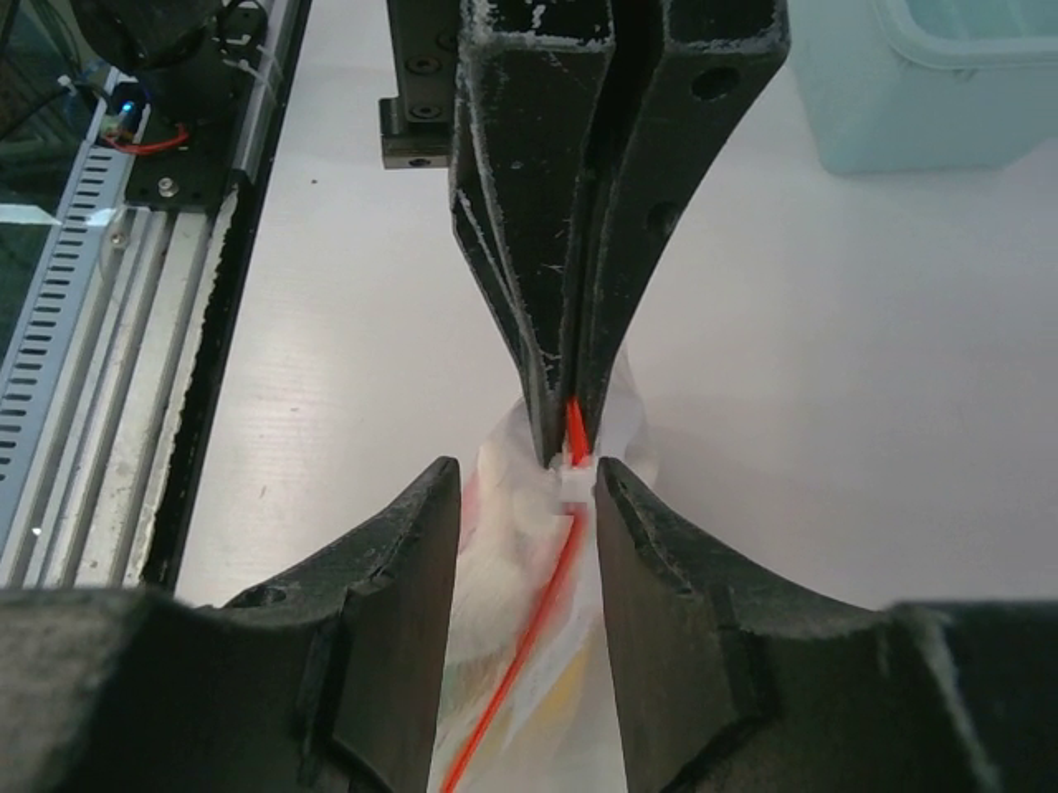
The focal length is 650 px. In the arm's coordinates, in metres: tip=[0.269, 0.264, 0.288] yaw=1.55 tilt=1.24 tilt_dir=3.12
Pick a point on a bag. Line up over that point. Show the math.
Bag: pixel (526, 752)
Spot straight below the gripper: (523, 571)
Offset right in the picture ~ 0.001 m
Offset up in the picture ~ -0.102 m
Picture right, in the arm's axes = (cos(yaw), sin(yaw)) = (cos(1.55), sin(1.55)) = (0.021, 1.000)
Picture up, in the arm's axes = (-sin(yaw), cos(yaw)) = (-1.000, 0.021)
Move = offset right * picture right + offset up * picture up = 0.001 * (0.021, 1.000) + (-0.102) * (-1.000, 0.021) = (0.102, -0.001) m
New position = tip + move = (0.269, 0.264) + (0.102, -0.001) = (0.371, 0.263) m
Length of the move = sqrt(0.102**2 + (-0.001)**2) = 0.102 m
Already lined up (within 0.02 m)? 0.102 >= 0.02, so no
